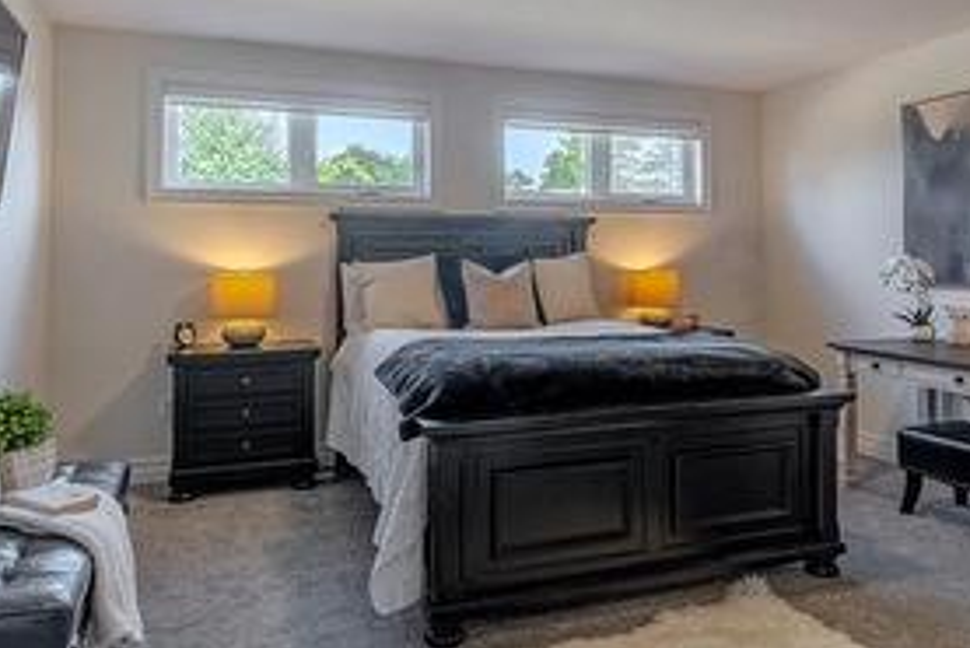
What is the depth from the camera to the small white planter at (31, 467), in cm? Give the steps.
Edge pixels: (0, 476), (58, 456)
True size across the view ≈ 19.9 cm
Apparent size = √((58 − 0)² + (476 − 456)²) = 61 px
Focal length ≈ 780 px
Distance from the camera = focal length × true size / apparent size = 780 × 19.9 / 61 = 254.5 cm
